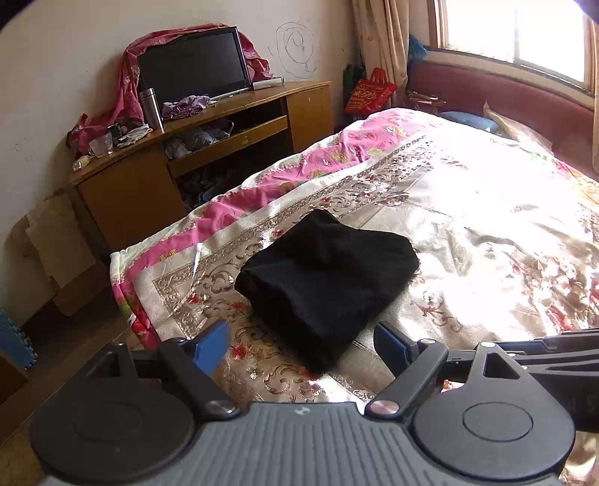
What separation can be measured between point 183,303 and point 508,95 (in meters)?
2.25

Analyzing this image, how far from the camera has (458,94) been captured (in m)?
1.54

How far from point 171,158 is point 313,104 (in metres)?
0.77

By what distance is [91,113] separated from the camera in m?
0.86

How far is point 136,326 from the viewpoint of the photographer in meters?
0.39

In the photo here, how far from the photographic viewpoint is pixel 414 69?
1671 millimetres

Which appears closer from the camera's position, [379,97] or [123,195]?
[123,195]

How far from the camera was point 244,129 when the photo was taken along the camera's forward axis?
3.766 ft

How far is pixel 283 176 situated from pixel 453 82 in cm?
180.1

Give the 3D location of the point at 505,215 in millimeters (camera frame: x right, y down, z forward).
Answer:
(466, -101, 508)

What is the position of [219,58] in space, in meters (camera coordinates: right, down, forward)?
(-0.420, -1.027, 1.112)

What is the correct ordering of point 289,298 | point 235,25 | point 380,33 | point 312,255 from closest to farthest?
point 289,298, point 312,255, point 235,25, point 380,33

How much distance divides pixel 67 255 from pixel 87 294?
0.745 feet

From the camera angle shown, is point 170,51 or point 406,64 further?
point 406,64

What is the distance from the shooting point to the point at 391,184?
0.65m

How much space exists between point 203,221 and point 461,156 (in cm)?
77.9

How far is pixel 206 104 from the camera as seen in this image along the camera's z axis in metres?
1.05

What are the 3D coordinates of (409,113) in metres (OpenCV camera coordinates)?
(0.501, -0.683, 1.112)

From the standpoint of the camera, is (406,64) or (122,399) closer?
(122,399)

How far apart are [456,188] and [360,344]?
0.47 m

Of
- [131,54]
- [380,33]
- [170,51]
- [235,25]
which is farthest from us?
[380,33]

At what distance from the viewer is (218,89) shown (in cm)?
118.8

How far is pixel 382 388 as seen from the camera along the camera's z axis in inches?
11.58
